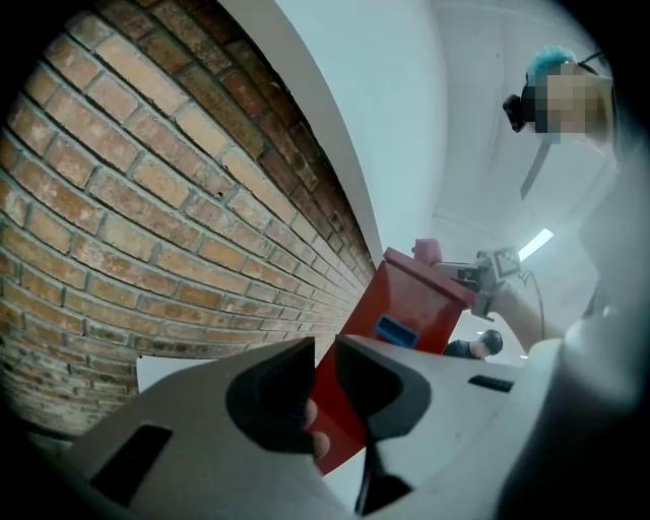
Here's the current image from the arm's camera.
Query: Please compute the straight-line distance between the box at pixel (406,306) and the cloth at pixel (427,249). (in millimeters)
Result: 146
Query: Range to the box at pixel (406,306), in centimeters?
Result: 25.8
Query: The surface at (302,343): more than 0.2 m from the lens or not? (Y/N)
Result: N
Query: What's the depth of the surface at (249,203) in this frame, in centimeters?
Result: 31.5
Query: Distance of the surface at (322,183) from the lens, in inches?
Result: 17.6
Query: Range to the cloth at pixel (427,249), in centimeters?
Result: 31.0
